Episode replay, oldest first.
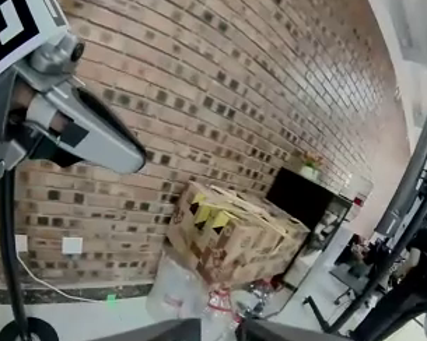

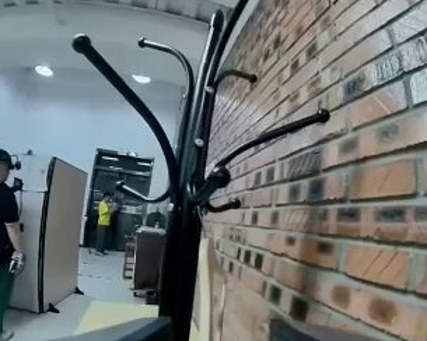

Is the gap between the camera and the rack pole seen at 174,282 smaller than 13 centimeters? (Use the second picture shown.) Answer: no
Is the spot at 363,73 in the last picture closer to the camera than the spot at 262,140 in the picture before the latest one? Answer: yes
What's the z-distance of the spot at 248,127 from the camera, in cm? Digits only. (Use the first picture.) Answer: 110.2
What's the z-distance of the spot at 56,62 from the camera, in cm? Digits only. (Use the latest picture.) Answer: 162.7
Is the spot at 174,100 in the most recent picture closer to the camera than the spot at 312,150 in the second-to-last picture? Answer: no
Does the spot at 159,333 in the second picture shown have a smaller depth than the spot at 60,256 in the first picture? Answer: yes
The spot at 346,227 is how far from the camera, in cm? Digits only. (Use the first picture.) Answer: 154.1
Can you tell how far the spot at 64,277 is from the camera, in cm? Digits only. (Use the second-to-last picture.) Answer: 83.7
